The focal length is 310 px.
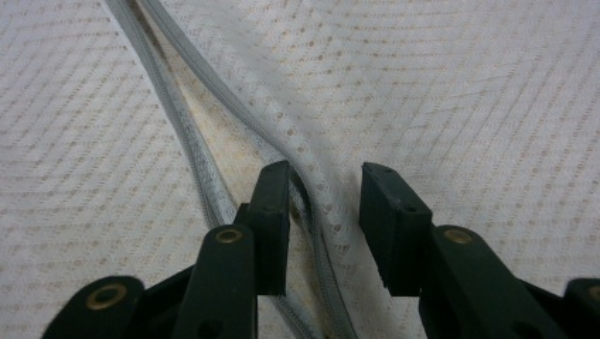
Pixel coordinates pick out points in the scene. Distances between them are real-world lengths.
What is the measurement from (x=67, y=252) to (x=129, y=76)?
2.79 inches

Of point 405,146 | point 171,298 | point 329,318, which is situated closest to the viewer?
point 171,298

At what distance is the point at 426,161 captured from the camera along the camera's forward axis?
119 millimetres

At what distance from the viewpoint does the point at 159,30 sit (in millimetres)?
120

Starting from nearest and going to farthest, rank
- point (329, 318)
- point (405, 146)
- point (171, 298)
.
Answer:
1. point (171, 298)
2. point (329, 318)
3. point (405, 146)

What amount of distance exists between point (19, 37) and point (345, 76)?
138 mm

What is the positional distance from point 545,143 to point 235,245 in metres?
0.138

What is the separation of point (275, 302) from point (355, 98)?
0.086 meters

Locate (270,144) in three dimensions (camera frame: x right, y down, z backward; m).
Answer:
(-0.010, -0.008, -0.107)

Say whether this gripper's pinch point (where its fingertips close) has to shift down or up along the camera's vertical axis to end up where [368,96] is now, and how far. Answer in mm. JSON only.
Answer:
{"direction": "up", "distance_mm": 38}

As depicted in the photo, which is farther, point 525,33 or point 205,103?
point 525,33

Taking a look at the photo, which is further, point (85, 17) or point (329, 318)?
point (85, 17)

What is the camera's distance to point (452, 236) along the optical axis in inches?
2.66

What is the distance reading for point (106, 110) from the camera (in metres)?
0.111

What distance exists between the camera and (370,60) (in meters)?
0.136

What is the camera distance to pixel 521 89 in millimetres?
136

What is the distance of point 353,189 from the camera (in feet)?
0.347

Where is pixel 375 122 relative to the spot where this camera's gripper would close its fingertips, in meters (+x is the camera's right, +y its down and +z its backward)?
(0.020, -0.025, -0.005)

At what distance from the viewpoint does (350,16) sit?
0.452 ft

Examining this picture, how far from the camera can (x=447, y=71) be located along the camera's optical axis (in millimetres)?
137

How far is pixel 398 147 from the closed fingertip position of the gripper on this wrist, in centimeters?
3.2

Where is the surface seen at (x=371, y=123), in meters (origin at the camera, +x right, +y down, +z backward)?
(0.027, -0.017, -0.116)

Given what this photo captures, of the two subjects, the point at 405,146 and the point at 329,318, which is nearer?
the point at 329,318

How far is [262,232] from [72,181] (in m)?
0.095

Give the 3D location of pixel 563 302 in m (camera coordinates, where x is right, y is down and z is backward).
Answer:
(0.050, 0.025, -0.058)

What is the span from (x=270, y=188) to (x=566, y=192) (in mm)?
126

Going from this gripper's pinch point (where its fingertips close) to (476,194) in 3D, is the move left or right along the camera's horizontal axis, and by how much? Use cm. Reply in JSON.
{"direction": "right", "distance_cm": 6.4}
